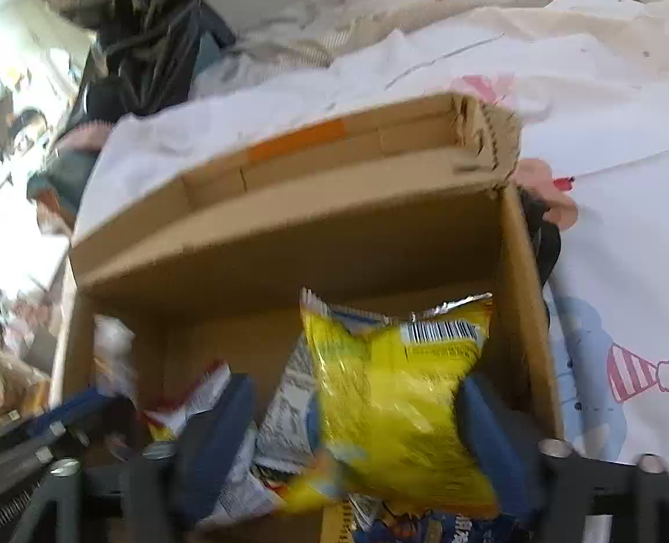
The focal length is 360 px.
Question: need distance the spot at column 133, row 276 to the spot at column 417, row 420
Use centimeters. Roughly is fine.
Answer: 18

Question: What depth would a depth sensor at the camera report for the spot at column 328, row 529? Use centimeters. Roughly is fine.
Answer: 16

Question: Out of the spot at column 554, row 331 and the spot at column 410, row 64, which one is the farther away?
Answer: spot at column 410, row 64

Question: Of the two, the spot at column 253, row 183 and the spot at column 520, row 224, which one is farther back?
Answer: spot at column 253, row 183

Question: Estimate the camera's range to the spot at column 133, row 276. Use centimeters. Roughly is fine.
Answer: 20

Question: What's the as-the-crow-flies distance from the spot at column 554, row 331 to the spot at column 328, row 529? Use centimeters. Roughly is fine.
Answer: 19

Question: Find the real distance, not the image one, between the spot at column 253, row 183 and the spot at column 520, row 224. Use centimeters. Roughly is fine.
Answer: 27

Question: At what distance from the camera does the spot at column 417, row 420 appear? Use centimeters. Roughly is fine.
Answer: 11

